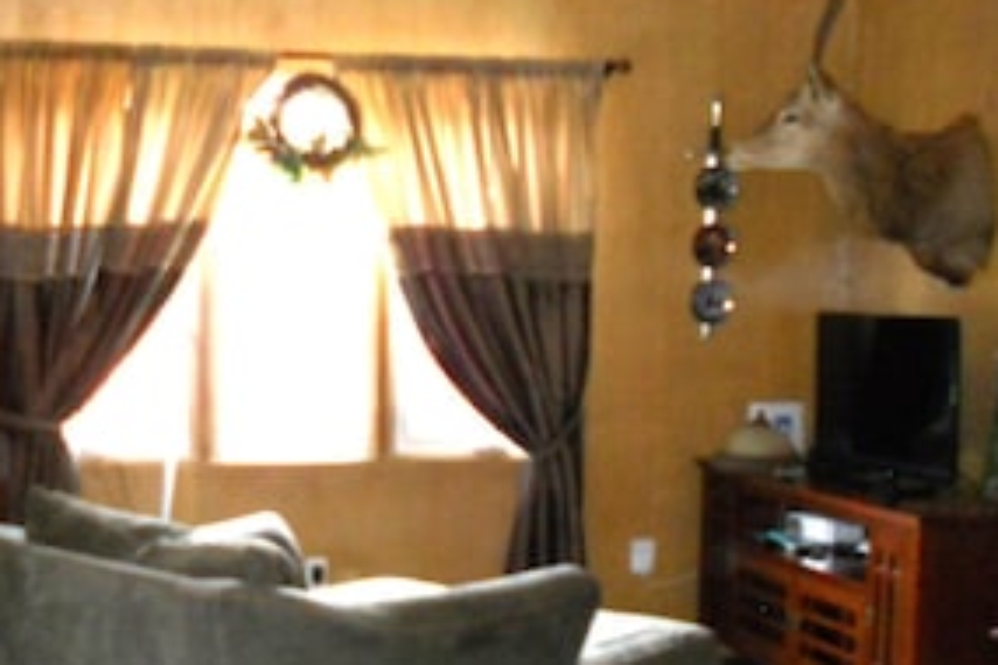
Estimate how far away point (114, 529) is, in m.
3.529
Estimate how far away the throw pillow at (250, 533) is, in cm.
343.5
